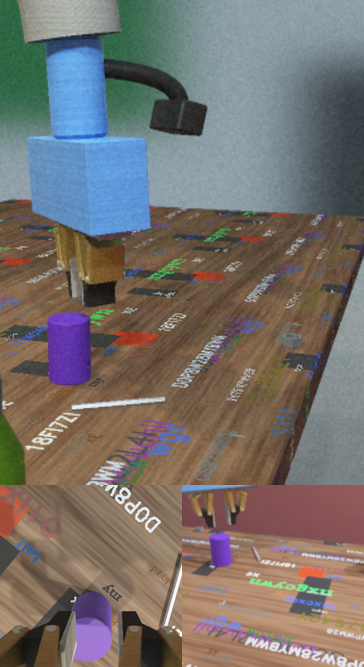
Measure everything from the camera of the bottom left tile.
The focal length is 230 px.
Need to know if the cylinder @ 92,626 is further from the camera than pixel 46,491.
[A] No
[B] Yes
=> [A] No
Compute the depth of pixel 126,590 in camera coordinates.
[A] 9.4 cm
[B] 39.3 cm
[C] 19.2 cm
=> [C] 19.2 cm
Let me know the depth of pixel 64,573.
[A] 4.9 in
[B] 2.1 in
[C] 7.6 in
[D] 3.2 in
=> [C] 7.6 in
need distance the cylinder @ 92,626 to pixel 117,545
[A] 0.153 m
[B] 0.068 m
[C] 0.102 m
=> [B] 0.068 m
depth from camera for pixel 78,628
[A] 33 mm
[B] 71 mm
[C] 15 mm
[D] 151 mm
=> [D] 151 mm
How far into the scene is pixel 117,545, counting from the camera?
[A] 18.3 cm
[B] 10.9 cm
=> [A] 18.3 cm
